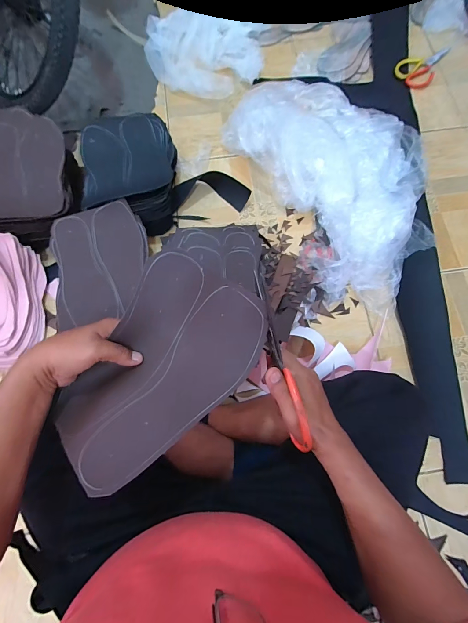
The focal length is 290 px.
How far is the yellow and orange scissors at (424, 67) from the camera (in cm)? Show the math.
Edges: (394, 67), (445, 56)
True span parallel to the image plane ≈ 15.2 cm
Apparent span = √((445 − 394)² + (67 − 56)²) = 52 px
Distance from the camera = focal length × true span / apparent span = 290 × 15.2 / 52 = 84.8 cm
